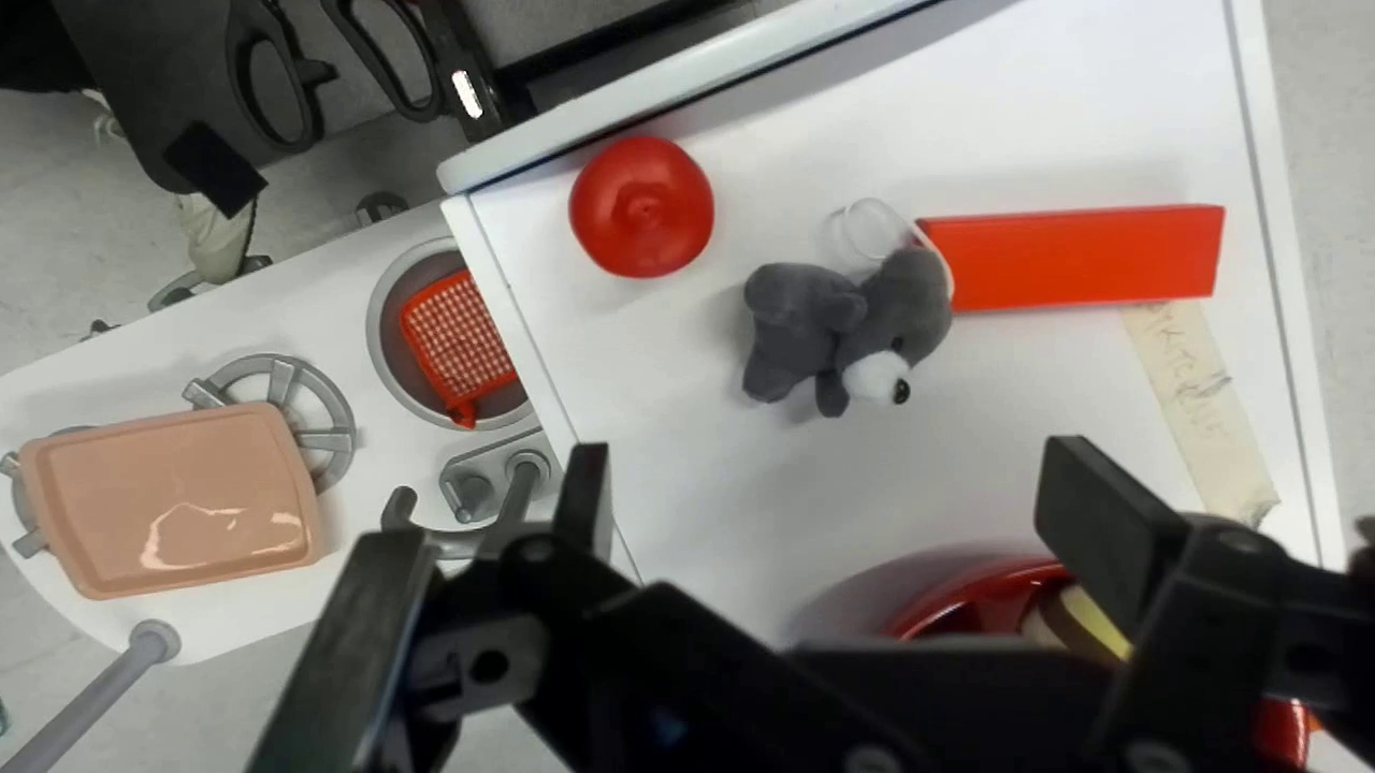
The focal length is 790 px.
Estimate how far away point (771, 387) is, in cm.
25.4
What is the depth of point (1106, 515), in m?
0.137
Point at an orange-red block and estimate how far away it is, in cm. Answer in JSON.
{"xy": [1074, 258], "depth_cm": 24.8}
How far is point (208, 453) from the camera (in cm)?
63.6
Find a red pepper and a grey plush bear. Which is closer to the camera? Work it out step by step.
Red pepper: at (641, 207), depth ≈ 21.0 cm
Grey plush bear: at (806, 326), depth ≈ 23.6 cm
Comparison: 21.0 < 23.6
Closer: red pepper
